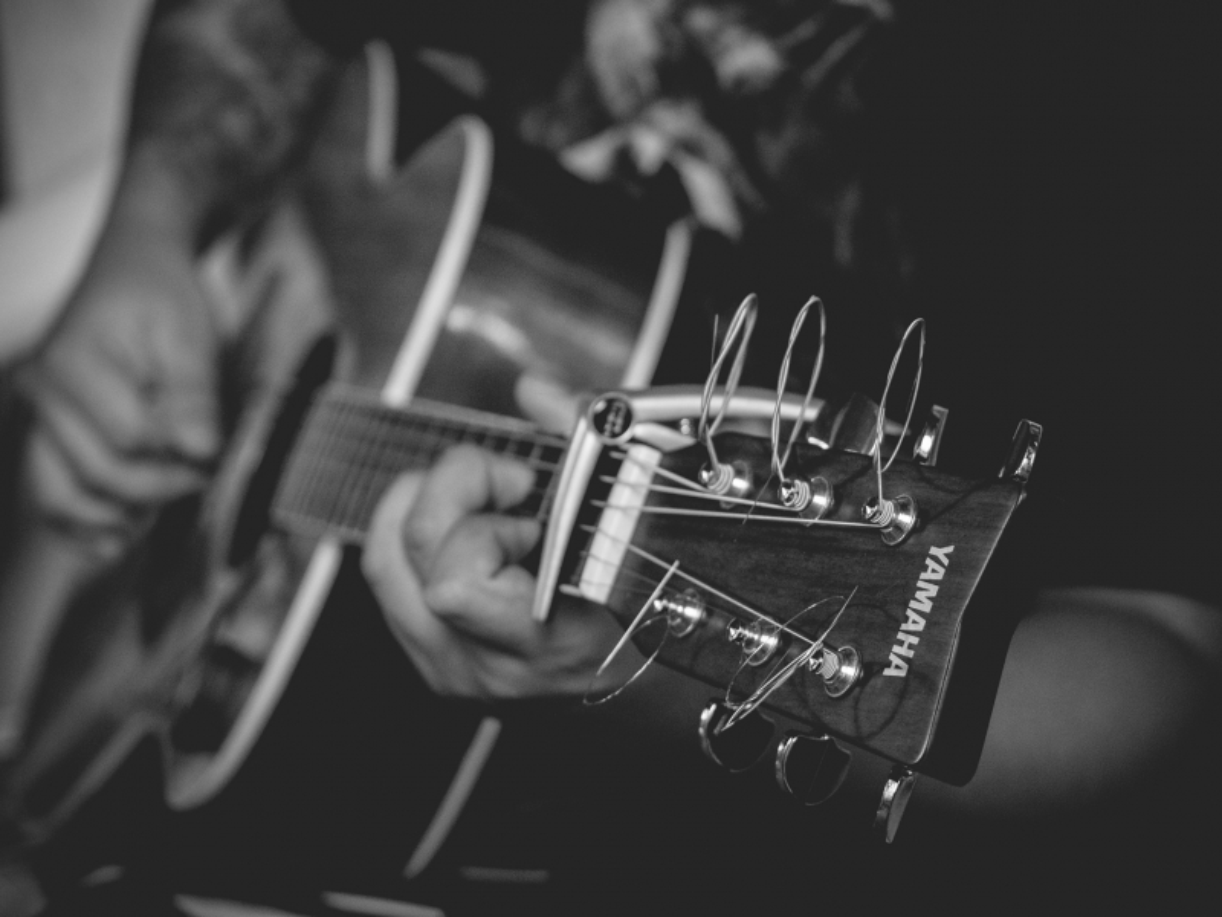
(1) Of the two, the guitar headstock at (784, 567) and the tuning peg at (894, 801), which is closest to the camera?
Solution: the tuning peg
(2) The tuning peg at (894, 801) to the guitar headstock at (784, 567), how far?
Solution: 92 mm or so.
